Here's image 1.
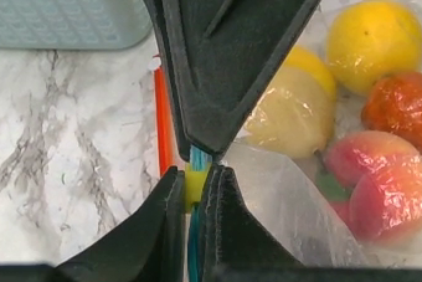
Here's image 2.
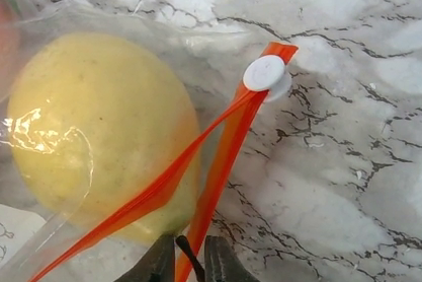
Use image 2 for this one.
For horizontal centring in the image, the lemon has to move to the right.
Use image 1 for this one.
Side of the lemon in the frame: right.
